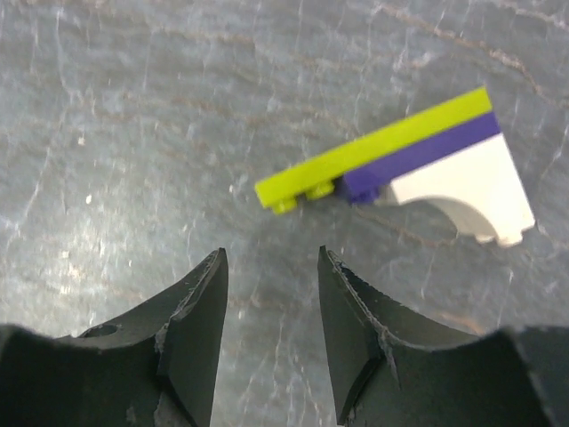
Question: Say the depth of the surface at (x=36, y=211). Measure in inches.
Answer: 7 inches

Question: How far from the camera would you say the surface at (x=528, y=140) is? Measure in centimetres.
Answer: 18 centimetres

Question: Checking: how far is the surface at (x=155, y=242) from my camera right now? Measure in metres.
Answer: 0.17 metres

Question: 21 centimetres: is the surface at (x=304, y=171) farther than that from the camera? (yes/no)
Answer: no

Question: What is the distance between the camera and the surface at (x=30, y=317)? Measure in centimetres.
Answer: 17 centimetres

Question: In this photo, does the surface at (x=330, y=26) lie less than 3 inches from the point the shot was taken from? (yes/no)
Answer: no

